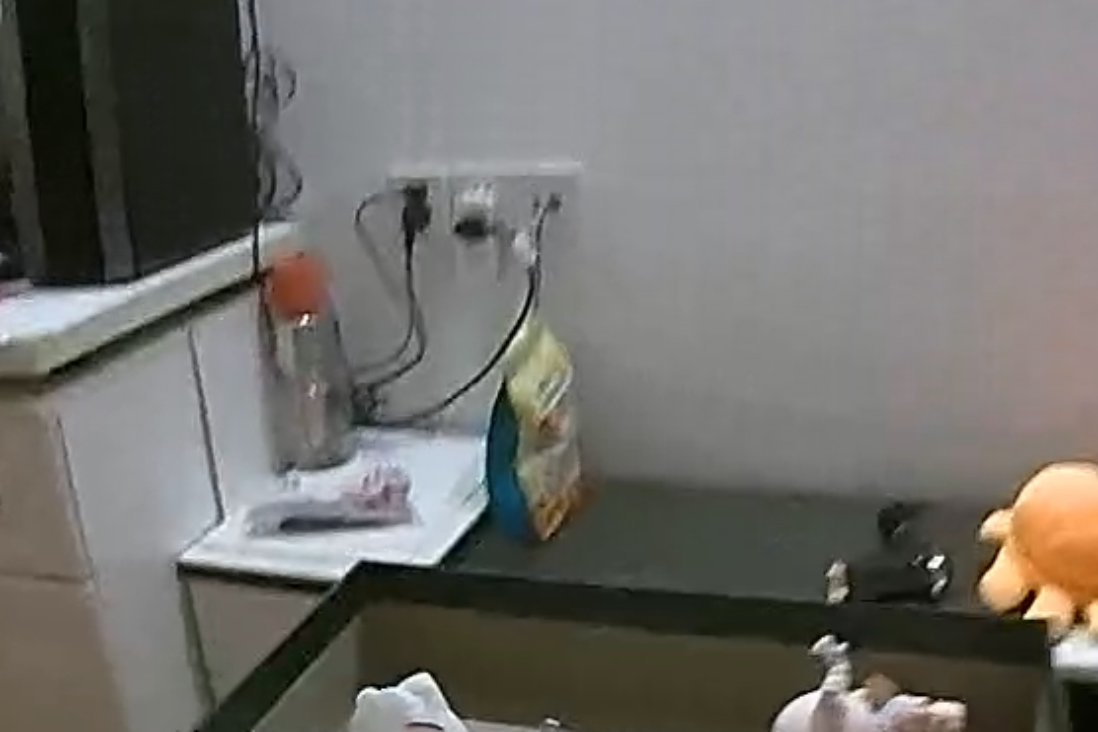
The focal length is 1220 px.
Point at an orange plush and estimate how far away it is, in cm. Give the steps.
Pixel: (1077, 531)
Endpoints: (1070, 630), (1082, 465)
Apparent size = √((1082 - 1070)² + (630 - 465)²) = 165 px
True size ≈ 15.9 cm
Distance = focal length × true size / apparent size = 1220 × 15.9 / 165 = 117.6 cm
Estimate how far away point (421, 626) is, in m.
0.48
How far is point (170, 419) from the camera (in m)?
1.25
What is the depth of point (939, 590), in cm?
116.6
